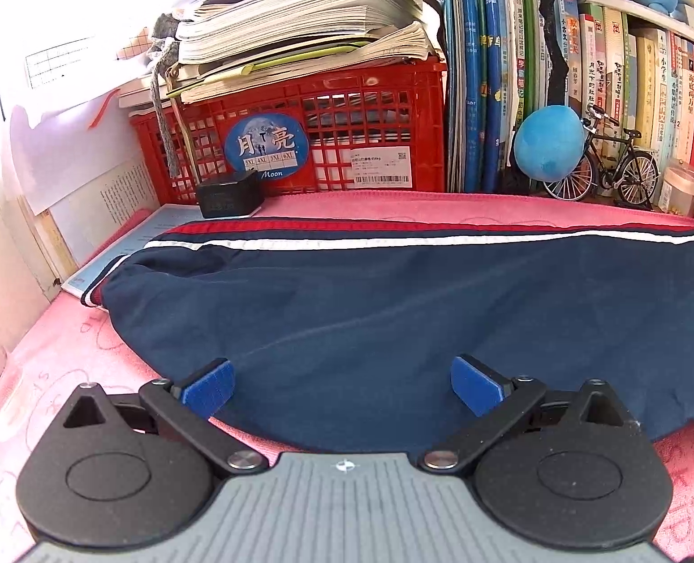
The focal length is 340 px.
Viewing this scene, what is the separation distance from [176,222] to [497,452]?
38.2 centimetres

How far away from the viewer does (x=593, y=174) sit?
0.857 feet

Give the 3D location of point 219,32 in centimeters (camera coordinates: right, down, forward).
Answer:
(-11.6, -22.8, 22.7)

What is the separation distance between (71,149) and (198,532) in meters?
0.407

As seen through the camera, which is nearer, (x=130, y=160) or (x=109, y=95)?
(x=109, y=95)

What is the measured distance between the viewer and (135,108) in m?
0.319

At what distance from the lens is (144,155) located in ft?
1.194

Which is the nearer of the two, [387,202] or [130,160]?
[387,202]

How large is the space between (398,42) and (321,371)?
202 mm

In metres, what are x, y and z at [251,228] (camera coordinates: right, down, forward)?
(-0.083, -0.046, 0.281)

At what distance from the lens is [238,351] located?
0.168 meters

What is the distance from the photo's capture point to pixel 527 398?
7.8cm

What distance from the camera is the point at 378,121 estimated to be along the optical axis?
0.927 ft

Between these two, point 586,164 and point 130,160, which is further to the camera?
point 130,160

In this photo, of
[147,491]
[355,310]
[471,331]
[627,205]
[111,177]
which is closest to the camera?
[147,491]

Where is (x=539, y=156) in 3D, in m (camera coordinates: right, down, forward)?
(0.167, -0.108, 0.242)

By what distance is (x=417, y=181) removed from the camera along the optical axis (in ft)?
0.999

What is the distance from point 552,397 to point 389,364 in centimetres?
8.2

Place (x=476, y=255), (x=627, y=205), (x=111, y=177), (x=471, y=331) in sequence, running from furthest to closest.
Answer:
(x=111, y=177) > (x=627, y=205) > (x=476, y=255) > (x=471, y=331)

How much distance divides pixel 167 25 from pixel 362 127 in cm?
30.4

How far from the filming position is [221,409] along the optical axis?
0.142 metres

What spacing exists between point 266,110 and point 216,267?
0.577ft

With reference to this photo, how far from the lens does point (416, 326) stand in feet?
0.548
